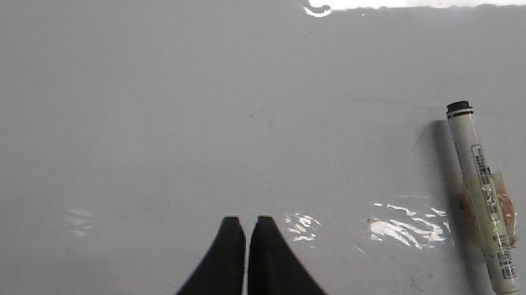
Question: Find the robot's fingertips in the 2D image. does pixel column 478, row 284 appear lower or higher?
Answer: lower

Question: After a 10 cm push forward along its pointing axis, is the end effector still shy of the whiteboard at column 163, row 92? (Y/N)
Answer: Y

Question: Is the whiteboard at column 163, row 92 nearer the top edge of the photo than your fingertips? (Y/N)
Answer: Y

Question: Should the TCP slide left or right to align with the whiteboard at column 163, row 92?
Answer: left

